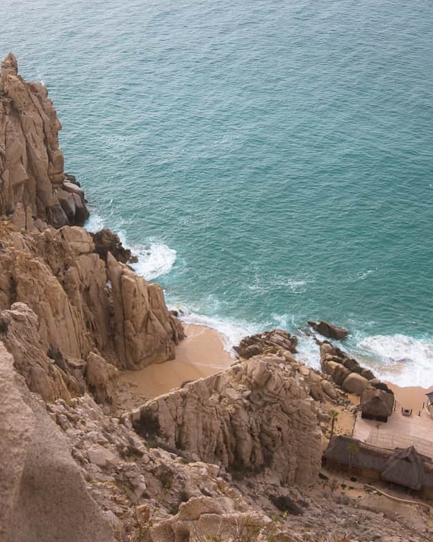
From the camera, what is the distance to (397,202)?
79.3 meters

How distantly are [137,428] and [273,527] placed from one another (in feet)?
47.0

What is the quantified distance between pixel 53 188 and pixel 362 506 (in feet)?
140

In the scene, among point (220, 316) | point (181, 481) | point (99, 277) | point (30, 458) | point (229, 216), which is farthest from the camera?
point (229, 216)

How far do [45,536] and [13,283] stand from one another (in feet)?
93.1

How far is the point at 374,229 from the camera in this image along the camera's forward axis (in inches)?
2969

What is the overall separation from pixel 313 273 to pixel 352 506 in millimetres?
32013

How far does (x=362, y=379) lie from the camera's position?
56.9m

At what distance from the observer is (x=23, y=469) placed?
1595cm

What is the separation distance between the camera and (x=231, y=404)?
40884 millimetres

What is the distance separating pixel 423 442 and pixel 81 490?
3907 cm

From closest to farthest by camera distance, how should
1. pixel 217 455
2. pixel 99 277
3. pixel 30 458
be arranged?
pixel 30 458
pixel 217 455
pixel 99 277

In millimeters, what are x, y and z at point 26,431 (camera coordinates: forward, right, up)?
(15570, -4101, -3453)

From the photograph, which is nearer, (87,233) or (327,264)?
(87,233)

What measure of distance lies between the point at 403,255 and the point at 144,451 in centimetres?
4705

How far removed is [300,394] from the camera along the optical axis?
142 feet

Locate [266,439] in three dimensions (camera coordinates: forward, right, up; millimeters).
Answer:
(41707, 2885, -9693)

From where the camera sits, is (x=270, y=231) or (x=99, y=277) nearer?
(x=99, y=277)

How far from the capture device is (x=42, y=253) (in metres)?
49.6

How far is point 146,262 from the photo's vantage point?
70.3 metres

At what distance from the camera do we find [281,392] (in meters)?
42.3

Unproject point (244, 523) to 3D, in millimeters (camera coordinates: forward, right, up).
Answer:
(22342, 885, -7825)

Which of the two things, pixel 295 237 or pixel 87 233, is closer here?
pixel 87 233
